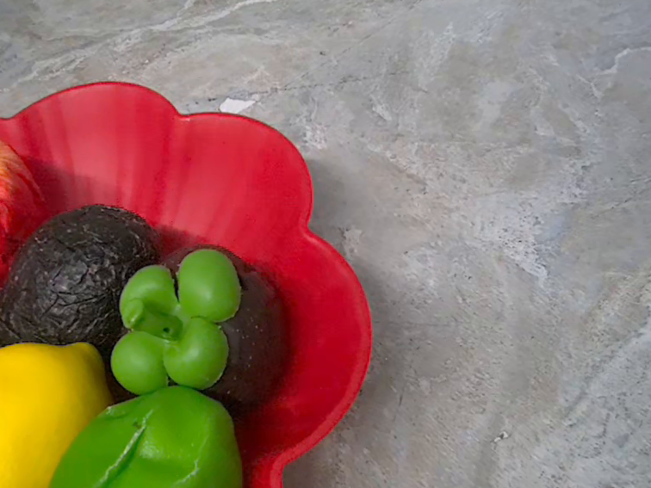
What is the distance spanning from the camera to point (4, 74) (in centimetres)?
38.1

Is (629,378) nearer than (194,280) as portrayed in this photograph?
No

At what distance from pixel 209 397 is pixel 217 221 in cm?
9.8

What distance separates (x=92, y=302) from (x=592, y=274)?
0.681ft

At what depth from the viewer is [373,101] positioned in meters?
0.348

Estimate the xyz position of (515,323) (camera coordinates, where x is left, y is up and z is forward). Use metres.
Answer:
(-0.075, -0.032, 0.256)

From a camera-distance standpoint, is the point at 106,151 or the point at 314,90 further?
the point at 314,90

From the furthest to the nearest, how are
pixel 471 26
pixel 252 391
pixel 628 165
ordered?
pixel 471 26
pixel 628 165
pixel 252 391

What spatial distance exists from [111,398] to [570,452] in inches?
6.58

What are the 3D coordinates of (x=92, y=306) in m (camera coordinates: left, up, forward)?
(0.086, -0.022, 0.202)

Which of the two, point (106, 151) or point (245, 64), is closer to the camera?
point (106, 151)

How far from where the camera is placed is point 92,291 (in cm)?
20.2

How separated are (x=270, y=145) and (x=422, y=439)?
0.126 meters

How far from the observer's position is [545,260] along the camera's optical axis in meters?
0.276

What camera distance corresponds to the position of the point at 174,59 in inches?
15.03

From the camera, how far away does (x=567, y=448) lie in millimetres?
222

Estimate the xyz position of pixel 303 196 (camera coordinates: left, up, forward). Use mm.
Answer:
(10, 16, 230)

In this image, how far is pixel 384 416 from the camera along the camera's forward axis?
22.8 centimetres

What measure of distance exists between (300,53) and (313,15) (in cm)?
4.1

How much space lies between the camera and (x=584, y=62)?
36.3cm

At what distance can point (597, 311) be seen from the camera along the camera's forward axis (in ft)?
0.852

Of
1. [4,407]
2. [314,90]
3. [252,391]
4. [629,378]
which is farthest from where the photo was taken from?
[314,90]
